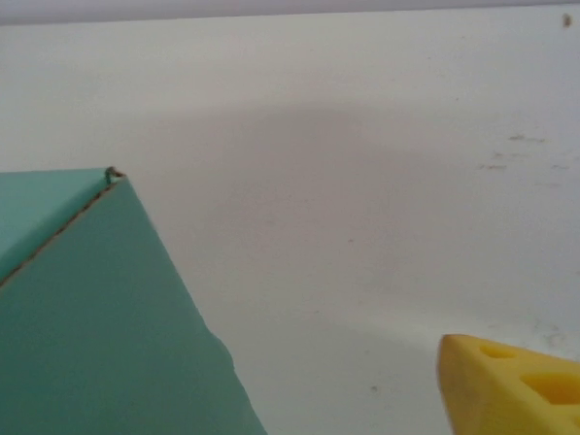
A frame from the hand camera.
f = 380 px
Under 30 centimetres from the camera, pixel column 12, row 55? No.
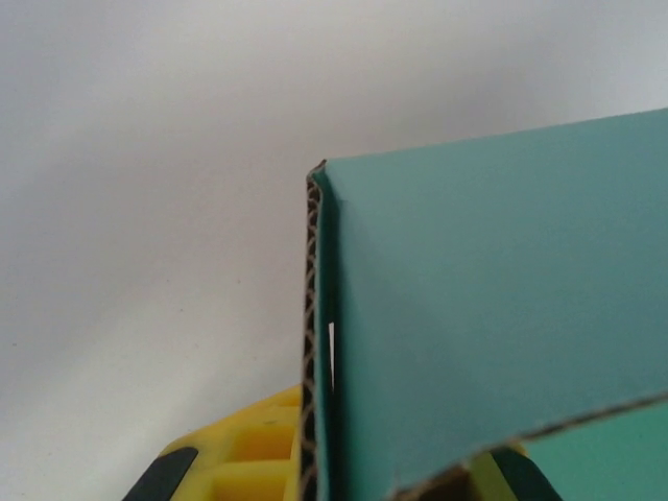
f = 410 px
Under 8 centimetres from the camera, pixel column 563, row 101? No.
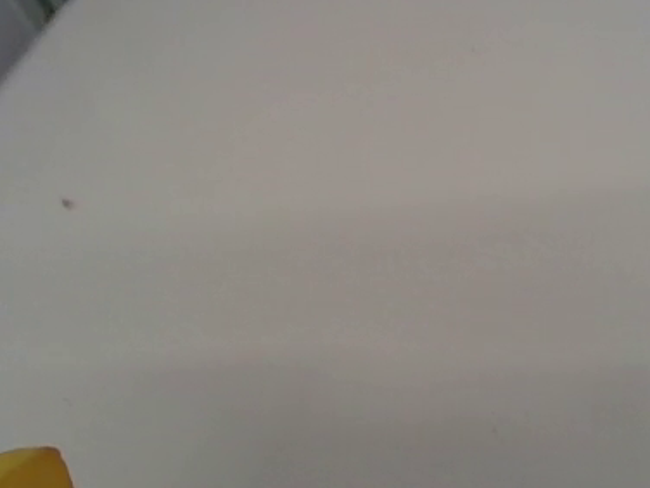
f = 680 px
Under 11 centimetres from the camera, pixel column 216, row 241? No.
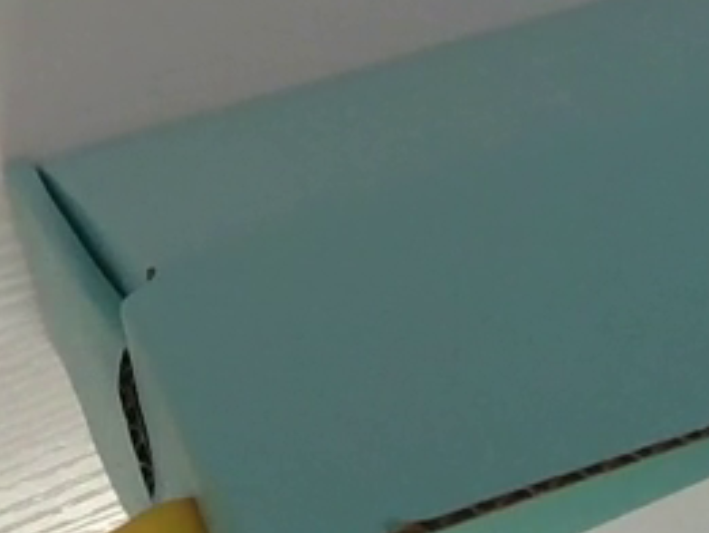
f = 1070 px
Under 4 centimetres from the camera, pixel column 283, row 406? No.
